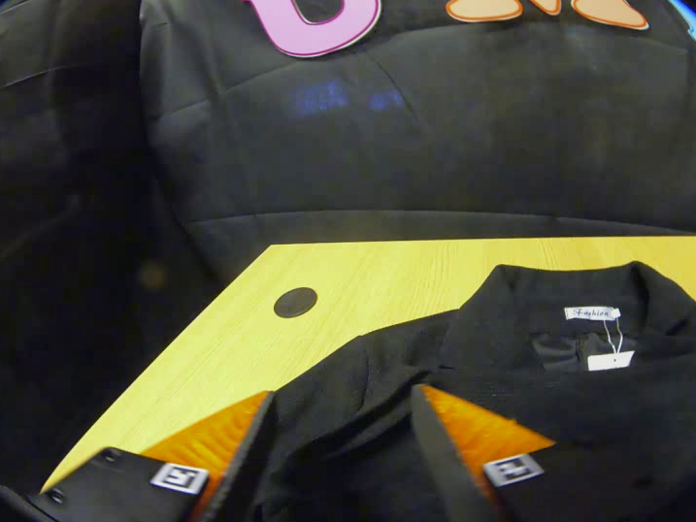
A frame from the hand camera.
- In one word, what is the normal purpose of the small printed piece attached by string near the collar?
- Labelling
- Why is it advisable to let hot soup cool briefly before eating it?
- Letting it cool reduces the risk of burning the mouth.
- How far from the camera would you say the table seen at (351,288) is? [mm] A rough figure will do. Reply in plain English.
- The depth at the table seen at (351,288) is 332 millimeters.
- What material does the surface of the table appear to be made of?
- The surface appears to be made of light-coloured wood or a wood-effect laminate.
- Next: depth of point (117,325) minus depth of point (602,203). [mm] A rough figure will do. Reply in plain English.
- Point (117,325) sits deeper in the scene than point (602,203), by 383 millimeters.
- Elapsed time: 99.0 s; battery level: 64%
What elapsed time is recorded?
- 99.0 s
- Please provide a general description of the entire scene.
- A dark collared garment lies on a pale yellowish table, with a dark round disc near it. Black fabric fills the background, with parts of pink and orange cut-out shapes along the top edge. Two gripper fingers with orange parts and black-and-white markers extend into view from the bottom.
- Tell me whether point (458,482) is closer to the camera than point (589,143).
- Yes
